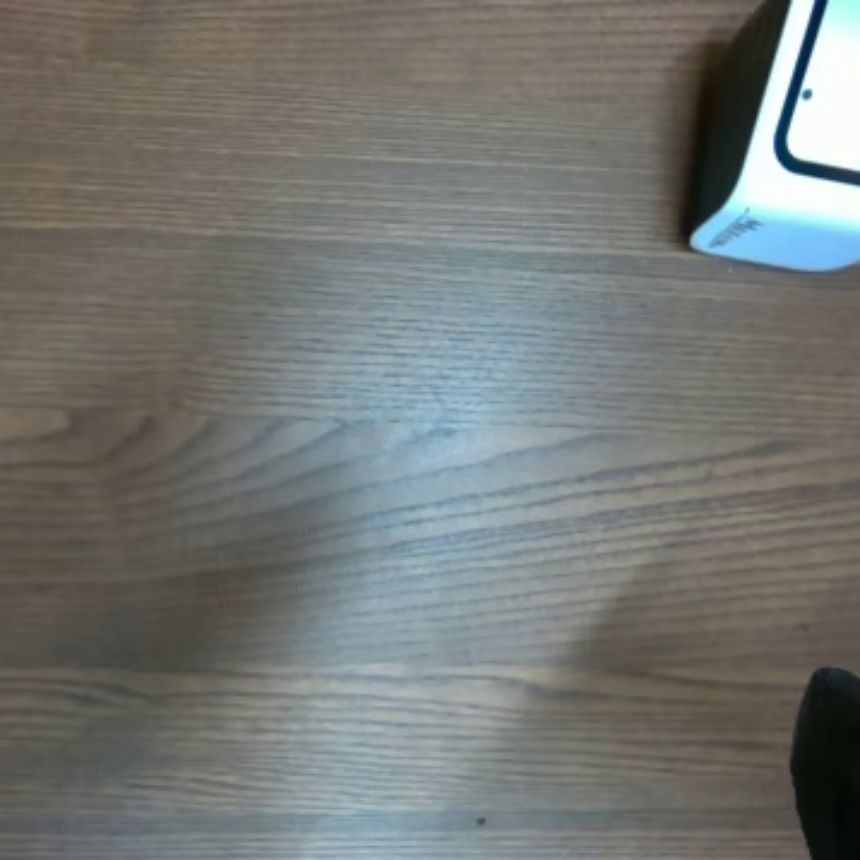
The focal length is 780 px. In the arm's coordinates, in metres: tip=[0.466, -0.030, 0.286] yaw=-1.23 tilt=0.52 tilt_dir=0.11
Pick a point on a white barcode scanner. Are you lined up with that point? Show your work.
White barcode scanner: pixel (841, 75)
Where the gripper would land: (295, 531)
Gap right in the image ≈ 0.233 m
Gap up in the image ≈ 0.204 m
Image right, in the arm's axes = (cos(yaw), sin(yaw)) = (cos(-1.23), sin(-1.23)) = (0.334, -0.942)
Image up, in the arm's axes = (-sin(yaw), cos(yaw)) = (0.942, 0.334)
Move = gap right * image right + gap up * image up = 0.233 * (0.334, -0.942) + 0.204 * (0.942, 0.334) = (0.270, -0.151) m
Target = tip + move = (0.466, -0.030) + (0.270, -0.151) = (0.736, -0.181) m
Length of the move = sqrt(0.270^2 + (-0.151)^2) = 0.309 m
Lined up (within 0.02 m)? 0.309 >= 0.02, so no
